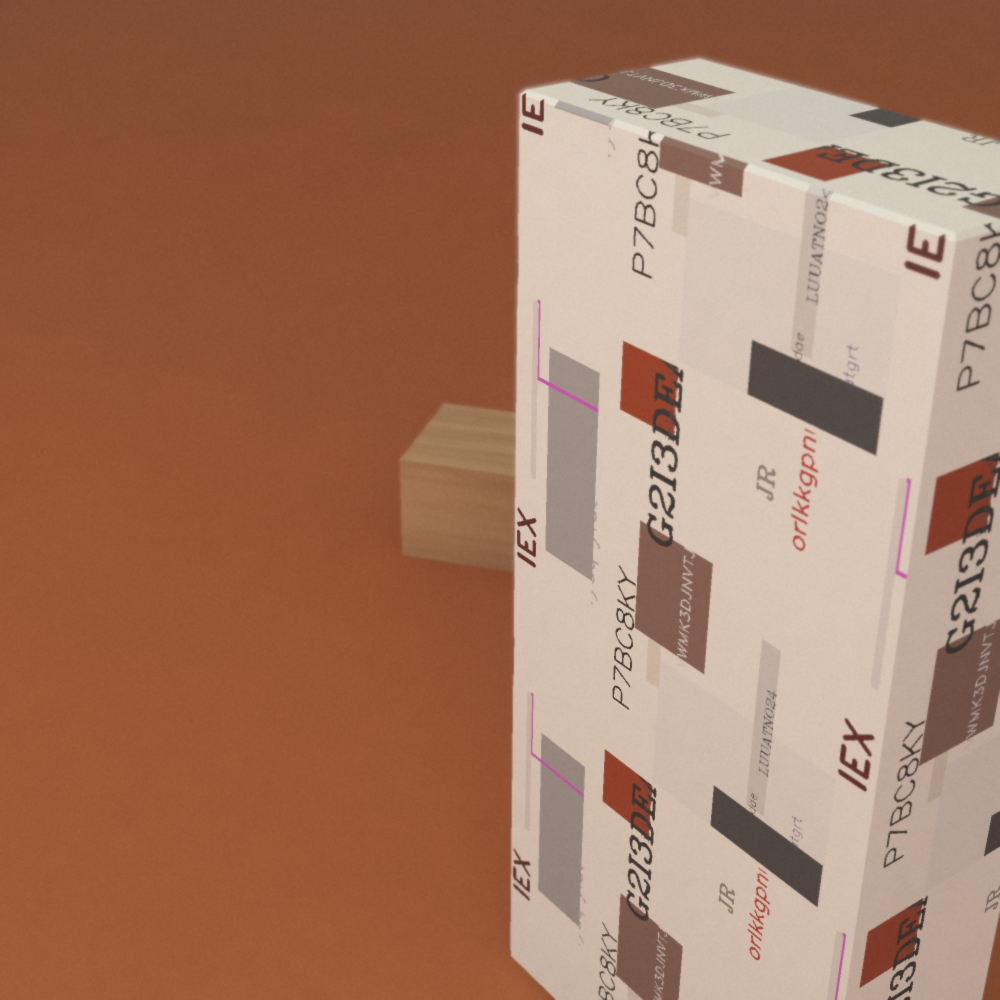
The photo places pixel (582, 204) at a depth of 25.1cm.
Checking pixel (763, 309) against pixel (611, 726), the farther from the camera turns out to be pixel (611, 726).
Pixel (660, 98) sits 25.1cm from the camera.
